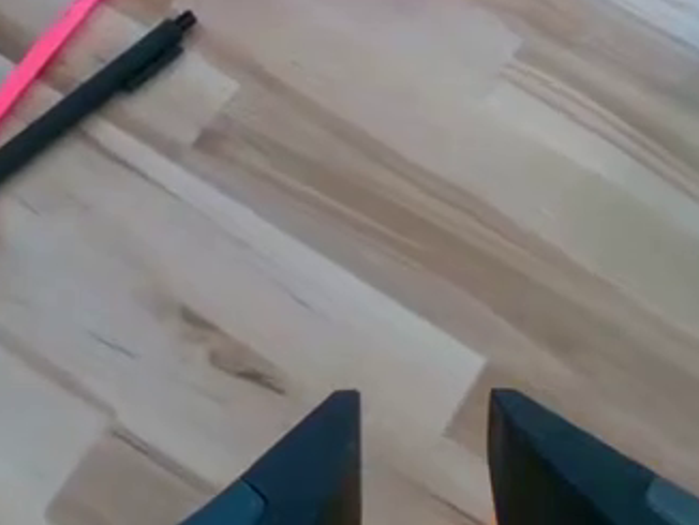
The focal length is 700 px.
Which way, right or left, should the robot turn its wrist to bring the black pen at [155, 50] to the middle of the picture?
left
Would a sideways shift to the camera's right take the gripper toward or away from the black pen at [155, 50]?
away from
